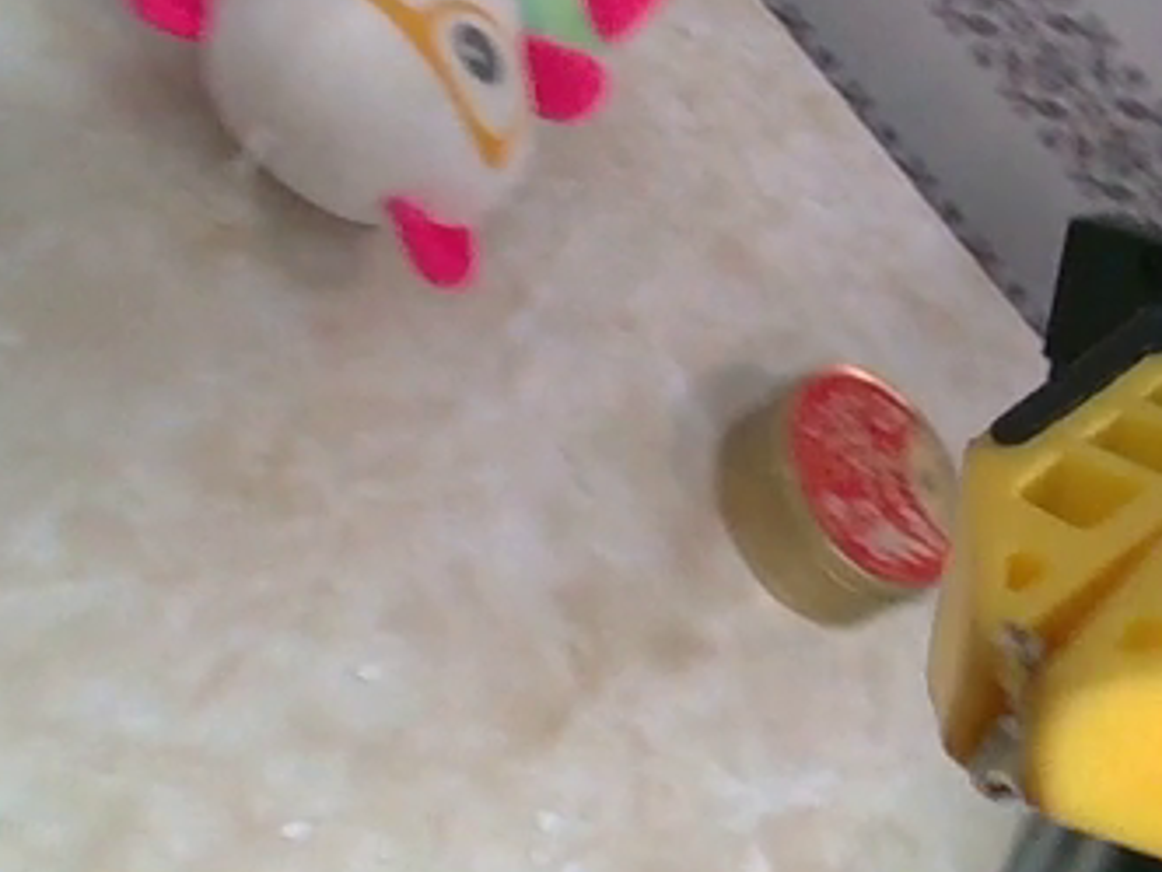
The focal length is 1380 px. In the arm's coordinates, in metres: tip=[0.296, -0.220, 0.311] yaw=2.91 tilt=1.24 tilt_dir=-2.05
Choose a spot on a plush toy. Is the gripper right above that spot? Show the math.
Plush toy: pixel (386, 54)
Going straight down, the gripper lands: below the image
Error right in the image ≈ 0.045 m
Error up in the image ≈ 0.311 m
Image right, in the arm's axes = (cos(yaw), sin(yaw)) = (cos(2.91), sin(2.91)) = (-0.973, 0.230)
Image up, in the arm's axes = (-sin(yaw), cos(yaw)) = (-0.230, -0.973)
Move = error right × image right + error up × image up = 0.045 × (-0.973, 0.230) + 0.311 × (-0.230, -0.973) = (-0.115, -0.292) m
New position = tip + move = (0.296, -0.220) + (-0.115, -0.292) = (0.181, -0.512) m
Distance to move = √((-0.115)² + (-0.292)²) = 0.314 m
Lined up (within 0.02 m)? 0.314 ≥ 0.02, so no
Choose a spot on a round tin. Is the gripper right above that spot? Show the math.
Round tin: pixel (838, 488)
Going straight down, the gripper lands: below the image
Error right in the image ≈ 0.265 m
Error up in the image ≈ 0.248 m
Image right, in the arm's axes = (cos(yaw), sin(yaw)) = (cos(2.91), sin(2.91)) = (-0.973, 0.230)
Image up, in the arm's axes = (-sin(yaw), cos(yaw)) = (-0.230, -0.973)
Move = error right × image right + error up × image up = 0.265 × (-0.973, 0.230) + 0.248 × (-0.230, -0.973) = (-0.315, -0.180) m
New position = tip + move = (0.296, -0.220) + (-0.315, -0.180) = (-0.019, -0.400) m
Distance to move = √((-0.315)² + (-0.180)²) = 0.363 m
Lined up (within 0.02 m)? 0.363 ≥ 0.02, so no
